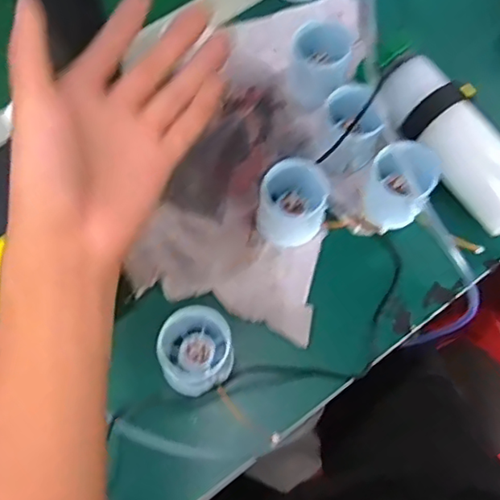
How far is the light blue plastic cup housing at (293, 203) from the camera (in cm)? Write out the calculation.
Endpoints: (293, 157), (293, 248)
Real size ≈ 7.5 cm
Apparent size = 248 - 157 = 91 px
Focal length ≈ 560 px
Depth = focal length * real size / apparent size = 560 * 7.5 / 91 = 46.2 cm
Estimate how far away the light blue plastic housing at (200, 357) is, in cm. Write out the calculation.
Endpoints: (195, 304), (195, 397)
Real size ≈ 7.0 cm
Apparent size = 397 - 304 = 93 px
Depth = focal length * real size / apparent size = 560 * 7.0 / 93 = 42.2 cm
